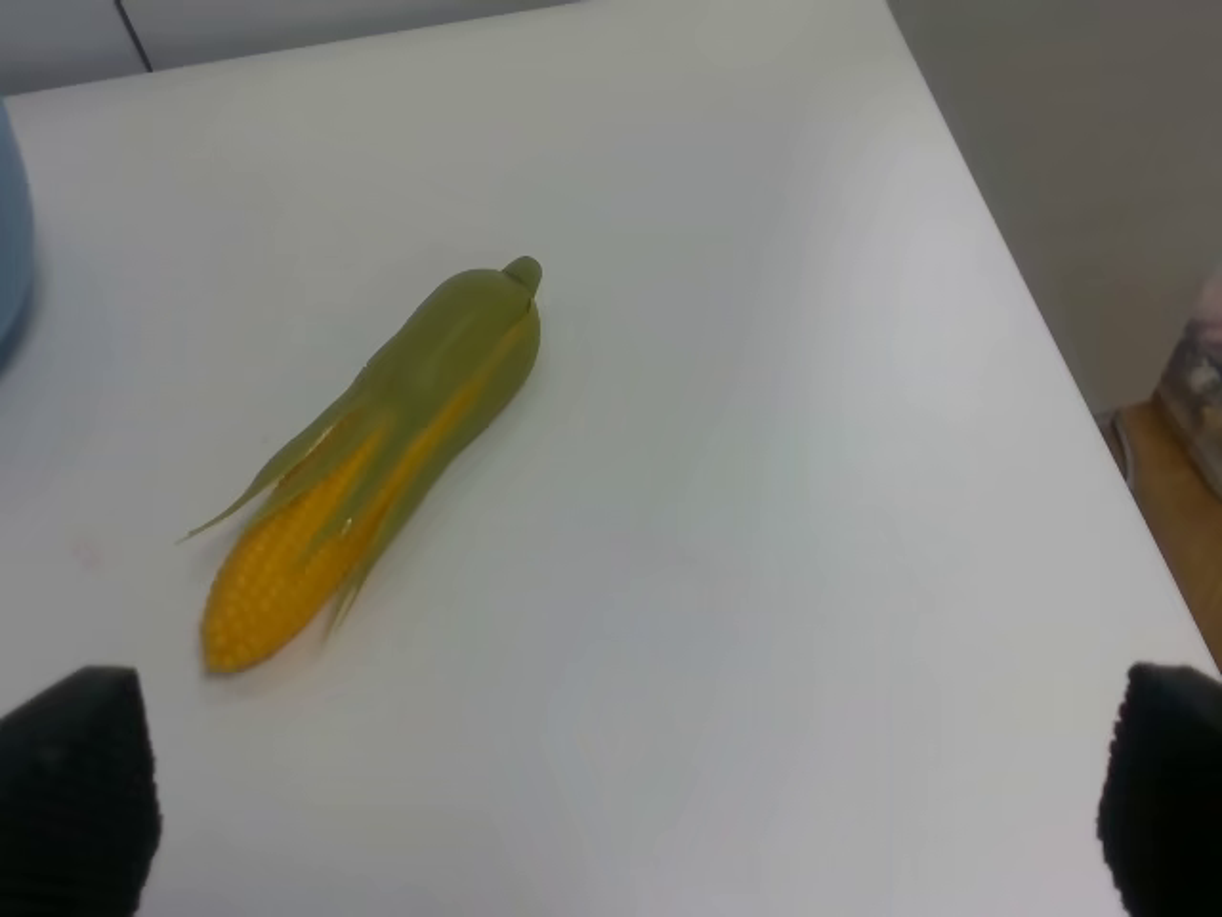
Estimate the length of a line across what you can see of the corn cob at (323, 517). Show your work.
Physical span ≈ 17.2 cm
Endpoints: (200, 640), (535, 308)
Span in pixels = √((535 - 200)² + (640 - 308)²) = 472 px
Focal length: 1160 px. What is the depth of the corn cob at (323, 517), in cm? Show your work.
Distance from the camera = focal length · physical span / span in pixels = 1160 · 17.2 / 472 = 42.3 cm
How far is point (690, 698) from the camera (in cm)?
38.4
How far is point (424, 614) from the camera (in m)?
0.41
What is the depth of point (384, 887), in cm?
35.5
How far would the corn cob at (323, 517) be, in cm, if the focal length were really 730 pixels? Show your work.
Distance from the camera = focal length · physical span / span in pixels = 730 · 17.2 / 472 = 26.6 cm
